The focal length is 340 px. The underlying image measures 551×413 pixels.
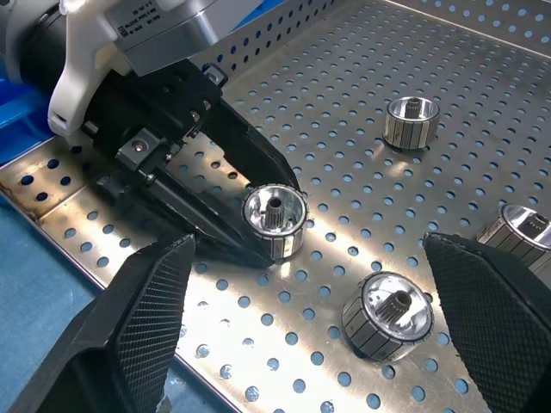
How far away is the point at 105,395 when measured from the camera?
0.058 meters

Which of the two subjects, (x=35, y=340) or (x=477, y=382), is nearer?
(x=477, y=382)

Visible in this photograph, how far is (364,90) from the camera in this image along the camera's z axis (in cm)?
29.2

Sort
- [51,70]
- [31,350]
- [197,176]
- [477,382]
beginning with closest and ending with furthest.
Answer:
1. [477,382]
2. [51,70]
3. [31,350]
4. [197,176]

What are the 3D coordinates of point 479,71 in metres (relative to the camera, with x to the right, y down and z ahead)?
(0.201, -0.127, 0.322)

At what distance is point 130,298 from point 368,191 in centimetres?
18.9

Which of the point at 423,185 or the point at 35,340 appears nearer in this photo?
the point at 35,340

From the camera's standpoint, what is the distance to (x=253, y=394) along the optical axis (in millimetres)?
149

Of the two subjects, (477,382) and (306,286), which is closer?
(477,382)

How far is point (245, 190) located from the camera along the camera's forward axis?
8.57 inches

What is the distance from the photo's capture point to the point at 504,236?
0.191 metres

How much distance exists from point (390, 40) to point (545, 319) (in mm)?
352

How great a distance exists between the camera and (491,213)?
22.1 cm

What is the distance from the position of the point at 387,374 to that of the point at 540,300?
0.115 metres

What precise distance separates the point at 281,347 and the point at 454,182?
16.6 centimetres

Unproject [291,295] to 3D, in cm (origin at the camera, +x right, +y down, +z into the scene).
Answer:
(1.1, 4.8, 17.8)

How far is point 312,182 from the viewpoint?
0.747 ft

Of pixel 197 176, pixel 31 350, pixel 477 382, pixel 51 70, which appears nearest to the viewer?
pixel 477 382

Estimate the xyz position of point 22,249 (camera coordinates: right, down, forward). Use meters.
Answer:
(-0.147, 0.027, 0.199)

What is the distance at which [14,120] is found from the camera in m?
0.165

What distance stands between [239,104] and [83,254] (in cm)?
15.7

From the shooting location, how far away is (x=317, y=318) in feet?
0.562

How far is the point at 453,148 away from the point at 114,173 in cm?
23.6
